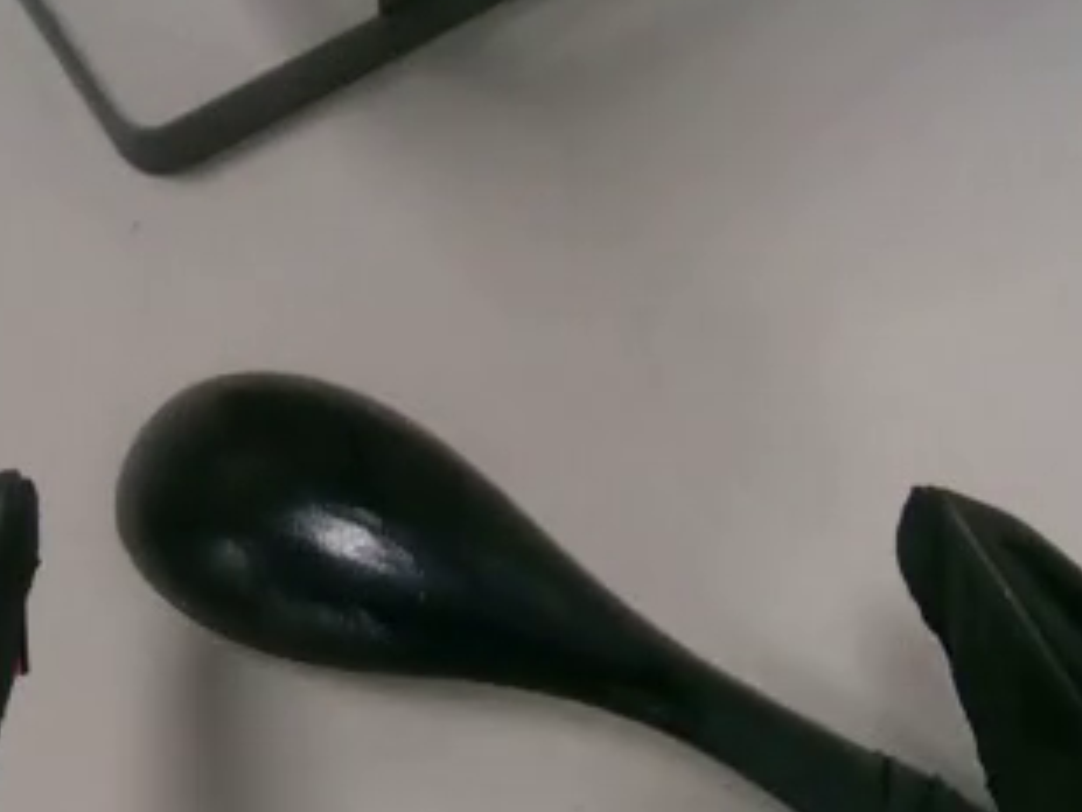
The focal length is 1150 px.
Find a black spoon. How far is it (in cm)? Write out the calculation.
Pixel: (541, 631)
Endpoints: (129, 448), (963, 795)
Size in the image = √((963 − 129)² + (795 − 448)²) = 903 px
True size ≈ 13.8 cm
Distance = focal length × true size ÷ size in the image = 1150 × 13.8 ÷ 903 = 17.6 cm
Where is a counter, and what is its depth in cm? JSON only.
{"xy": [1031, 232], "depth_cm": 21.6}
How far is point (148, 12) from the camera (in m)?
0.20
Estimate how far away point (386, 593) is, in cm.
16.1
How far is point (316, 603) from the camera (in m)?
0.16
